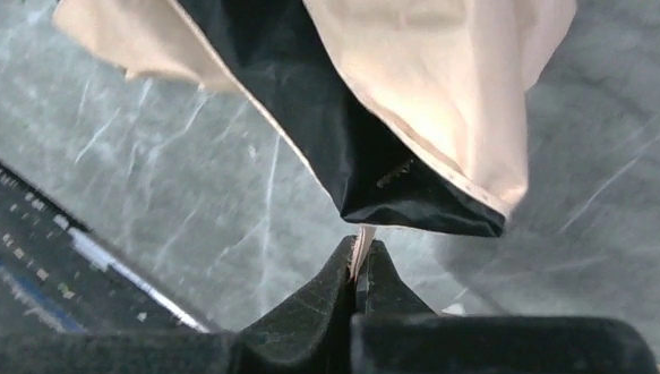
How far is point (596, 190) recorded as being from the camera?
0.139 metres

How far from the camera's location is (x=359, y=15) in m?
0.104

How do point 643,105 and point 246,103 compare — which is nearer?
point 643,105

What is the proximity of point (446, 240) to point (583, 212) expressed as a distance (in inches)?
1.81

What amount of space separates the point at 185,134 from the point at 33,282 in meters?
0.170

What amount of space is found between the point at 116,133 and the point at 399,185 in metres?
0.187

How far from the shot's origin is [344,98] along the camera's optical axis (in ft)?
0.367

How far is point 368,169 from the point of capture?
110 millimetres

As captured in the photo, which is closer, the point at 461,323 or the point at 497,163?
the point at 461,323

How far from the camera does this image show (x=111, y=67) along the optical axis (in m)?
0.244

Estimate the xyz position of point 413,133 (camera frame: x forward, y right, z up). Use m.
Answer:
(0.099, 0.017, 0.011)

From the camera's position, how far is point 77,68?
25.8cm

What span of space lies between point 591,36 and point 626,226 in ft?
0.184

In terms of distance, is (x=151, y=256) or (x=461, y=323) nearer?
(x=461, y=323)

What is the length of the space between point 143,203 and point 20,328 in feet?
0.507

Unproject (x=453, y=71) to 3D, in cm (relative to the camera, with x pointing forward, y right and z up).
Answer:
(9.5, 2.4, 2.3)

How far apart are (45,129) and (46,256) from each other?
77 millimetres

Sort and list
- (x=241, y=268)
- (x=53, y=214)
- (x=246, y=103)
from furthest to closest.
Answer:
(x=53, y=214), (x=241, y=268), (x=246, y=103)

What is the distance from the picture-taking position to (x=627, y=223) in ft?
0.445

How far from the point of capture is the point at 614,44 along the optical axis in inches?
5.08

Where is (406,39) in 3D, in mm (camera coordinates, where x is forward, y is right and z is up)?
(99, 16, 30)

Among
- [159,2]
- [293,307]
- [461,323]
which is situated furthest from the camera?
[159,2]

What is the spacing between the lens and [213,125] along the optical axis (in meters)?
0.216
